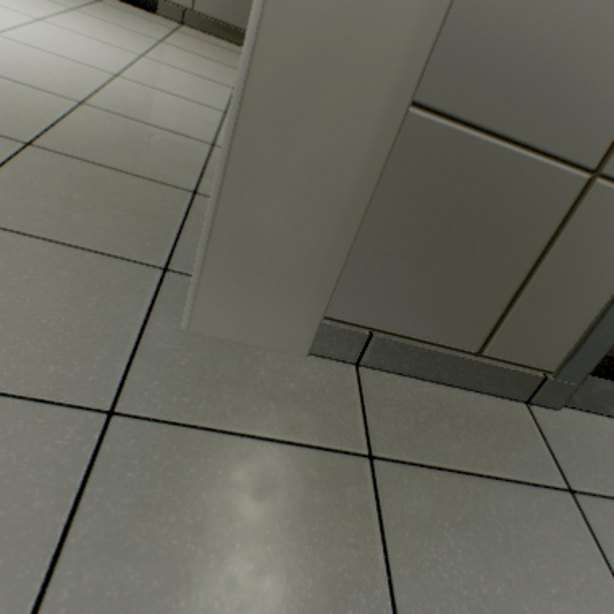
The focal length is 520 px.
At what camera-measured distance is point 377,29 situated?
85 centimetres

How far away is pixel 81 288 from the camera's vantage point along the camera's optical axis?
1202mm

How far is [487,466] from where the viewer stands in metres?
1.12

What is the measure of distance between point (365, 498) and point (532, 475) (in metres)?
0.45

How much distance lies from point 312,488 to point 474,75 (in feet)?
2.63

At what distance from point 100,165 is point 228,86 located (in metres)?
1.53

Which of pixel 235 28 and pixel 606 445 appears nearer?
pixel 606 445

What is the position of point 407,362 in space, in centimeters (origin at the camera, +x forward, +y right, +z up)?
(127, 26, -14)

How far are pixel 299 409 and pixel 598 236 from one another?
759mm

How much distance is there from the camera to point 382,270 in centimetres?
114

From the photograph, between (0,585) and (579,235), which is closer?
(0,585)

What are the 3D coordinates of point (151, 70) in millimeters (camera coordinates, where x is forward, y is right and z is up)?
(2757, -780, 1203)

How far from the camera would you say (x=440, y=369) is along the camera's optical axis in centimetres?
129

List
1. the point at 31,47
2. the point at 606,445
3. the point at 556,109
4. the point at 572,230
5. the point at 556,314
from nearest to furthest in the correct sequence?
the point at 556,109 → the point at 572,230 → the point at 556,314 → the point at 606,445 → the point at 31,47

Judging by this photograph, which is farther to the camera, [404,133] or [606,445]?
[606,445]

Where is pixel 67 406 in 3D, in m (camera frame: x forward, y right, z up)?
(0.93, -0.41, -0.17)

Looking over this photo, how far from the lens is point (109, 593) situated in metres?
0.71

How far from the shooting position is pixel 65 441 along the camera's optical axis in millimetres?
876

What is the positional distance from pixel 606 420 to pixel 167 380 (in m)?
1.22

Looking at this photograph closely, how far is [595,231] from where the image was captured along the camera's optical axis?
1.09 meters

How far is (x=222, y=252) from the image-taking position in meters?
1.08

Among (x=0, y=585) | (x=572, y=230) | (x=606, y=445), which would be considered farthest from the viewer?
(x=606, y=445)

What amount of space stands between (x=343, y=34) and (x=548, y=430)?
106 cm
